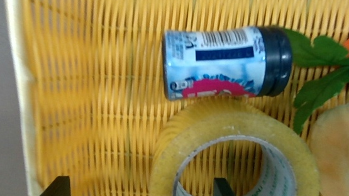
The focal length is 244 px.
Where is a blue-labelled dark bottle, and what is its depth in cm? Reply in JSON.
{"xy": [228, 62], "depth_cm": 14.7}
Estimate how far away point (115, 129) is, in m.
0.208
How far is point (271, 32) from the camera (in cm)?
15.2
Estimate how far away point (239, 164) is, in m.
0.212
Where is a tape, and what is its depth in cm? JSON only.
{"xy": [234, 121], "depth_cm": 15.2}
